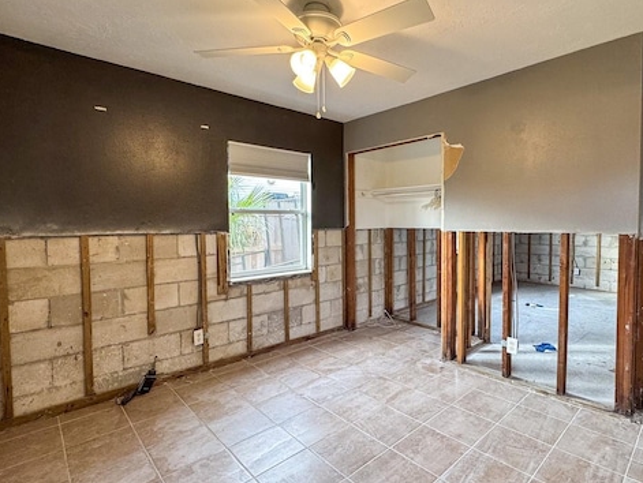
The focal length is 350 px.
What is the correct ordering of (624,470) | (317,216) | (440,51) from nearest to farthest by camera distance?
(624,470)
(440,51)
(317,216)

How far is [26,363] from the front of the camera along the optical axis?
269 cm

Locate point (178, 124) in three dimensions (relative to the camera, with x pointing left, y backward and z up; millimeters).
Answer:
(1207, -3217, 1020)

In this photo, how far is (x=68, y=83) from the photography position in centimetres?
276

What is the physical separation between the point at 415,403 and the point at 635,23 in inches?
114

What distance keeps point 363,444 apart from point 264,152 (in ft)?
9.22

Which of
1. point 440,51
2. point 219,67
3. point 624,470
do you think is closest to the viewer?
point 624,470

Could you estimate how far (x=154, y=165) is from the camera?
123 inches

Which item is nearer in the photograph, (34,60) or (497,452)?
(497,452)

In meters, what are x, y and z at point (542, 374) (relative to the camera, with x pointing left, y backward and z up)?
(-1.94, -2.87, -1.16)

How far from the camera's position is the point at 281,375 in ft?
10.5

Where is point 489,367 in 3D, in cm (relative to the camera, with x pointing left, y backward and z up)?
(-157, -310, -116)

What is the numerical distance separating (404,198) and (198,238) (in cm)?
253

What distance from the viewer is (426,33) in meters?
2.16

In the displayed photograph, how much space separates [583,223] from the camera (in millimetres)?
2331

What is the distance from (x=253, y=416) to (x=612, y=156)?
3073 mm

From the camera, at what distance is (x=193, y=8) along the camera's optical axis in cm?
209

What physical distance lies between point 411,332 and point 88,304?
10.5ft

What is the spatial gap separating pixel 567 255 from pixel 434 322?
2.32 metres

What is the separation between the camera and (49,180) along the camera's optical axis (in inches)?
108

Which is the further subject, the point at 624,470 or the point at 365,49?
the point at 365,49

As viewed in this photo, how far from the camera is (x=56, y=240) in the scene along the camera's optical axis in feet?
9.07

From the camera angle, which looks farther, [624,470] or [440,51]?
[440,51]
